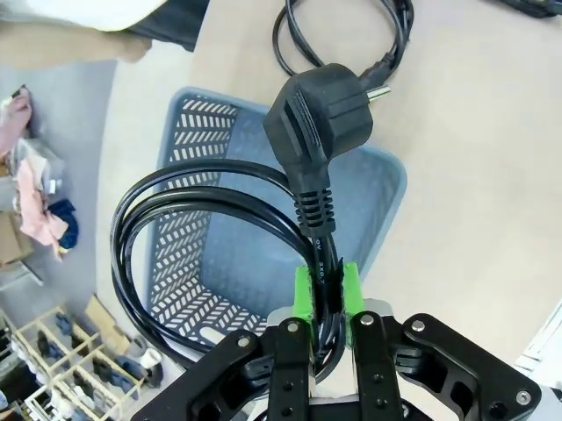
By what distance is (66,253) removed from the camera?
2.156 m

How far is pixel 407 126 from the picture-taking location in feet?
1.079

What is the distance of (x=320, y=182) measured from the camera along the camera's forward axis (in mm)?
118

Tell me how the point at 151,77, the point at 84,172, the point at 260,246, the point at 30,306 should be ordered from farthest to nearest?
the point at 30,306 > the point at 84,172 > the point at 151,77 > the point at 260,246

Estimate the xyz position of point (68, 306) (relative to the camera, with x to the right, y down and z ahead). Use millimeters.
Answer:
(-1967, 840, 2402)

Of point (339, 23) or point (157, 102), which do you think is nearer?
point (339, 23)

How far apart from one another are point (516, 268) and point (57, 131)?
252.2cm

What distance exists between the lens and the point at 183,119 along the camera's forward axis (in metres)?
0.301

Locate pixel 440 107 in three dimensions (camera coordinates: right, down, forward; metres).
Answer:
(0.175, -0.120, 0.309)

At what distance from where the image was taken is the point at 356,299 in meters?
0.121

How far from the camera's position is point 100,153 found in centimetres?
171.7

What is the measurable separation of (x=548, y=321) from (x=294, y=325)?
44.2 centimetres

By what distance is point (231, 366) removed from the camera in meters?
0.091

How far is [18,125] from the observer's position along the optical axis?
71.39 inches

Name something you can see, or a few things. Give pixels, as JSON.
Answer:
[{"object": "basket", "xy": [189, 158]}]

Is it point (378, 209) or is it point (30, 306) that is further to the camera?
point (30, 306)

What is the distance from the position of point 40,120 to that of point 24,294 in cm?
229.5

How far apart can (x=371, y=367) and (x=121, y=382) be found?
8.823 ft
